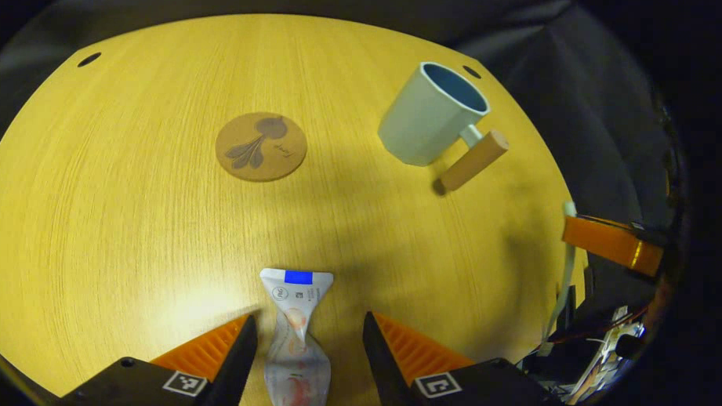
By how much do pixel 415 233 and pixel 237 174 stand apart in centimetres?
17.0

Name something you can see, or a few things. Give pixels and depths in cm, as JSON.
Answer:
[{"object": "toothpaste", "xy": [296, 346], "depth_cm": 13.3}, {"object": "worktop", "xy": [126, 204], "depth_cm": 14.0}]

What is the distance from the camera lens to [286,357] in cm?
12.6

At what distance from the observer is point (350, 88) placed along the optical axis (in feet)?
0.97

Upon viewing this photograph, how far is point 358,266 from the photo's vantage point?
0.644 ft

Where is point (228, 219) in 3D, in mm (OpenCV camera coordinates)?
(-101, 14, 173)

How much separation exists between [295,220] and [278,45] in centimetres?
32.0

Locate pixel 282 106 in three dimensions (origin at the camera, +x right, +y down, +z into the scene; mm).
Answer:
(-79, -119, 242)

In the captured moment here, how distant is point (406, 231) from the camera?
228 millimetres

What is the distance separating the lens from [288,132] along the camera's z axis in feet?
0.75

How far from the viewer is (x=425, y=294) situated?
205 millimetres

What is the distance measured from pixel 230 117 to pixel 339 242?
6.93 inches

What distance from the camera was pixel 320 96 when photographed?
0.27m

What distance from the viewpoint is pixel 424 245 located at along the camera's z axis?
22.7 centimetres

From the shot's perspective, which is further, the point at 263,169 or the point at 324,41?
the point at 324,41

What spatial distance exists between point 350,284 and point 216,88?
0.898 ft

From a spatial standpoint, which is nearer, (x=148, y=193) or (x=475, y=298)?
(x=148, y=193)

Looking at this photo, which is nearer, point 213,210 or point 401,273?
point 213,210
